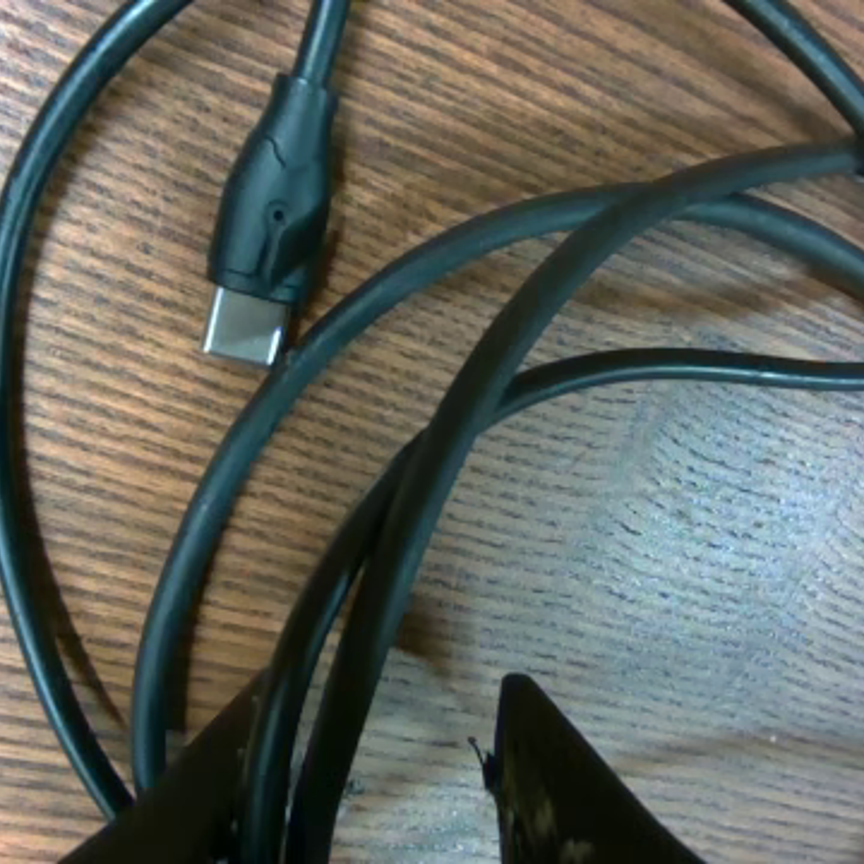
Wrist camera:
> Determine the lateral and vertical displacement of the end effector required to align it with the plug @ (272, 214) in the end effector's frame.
1.2 cm to the left; 5.8 cm up.
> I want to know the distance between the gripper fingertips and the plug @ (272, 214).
About 6.0 cm.
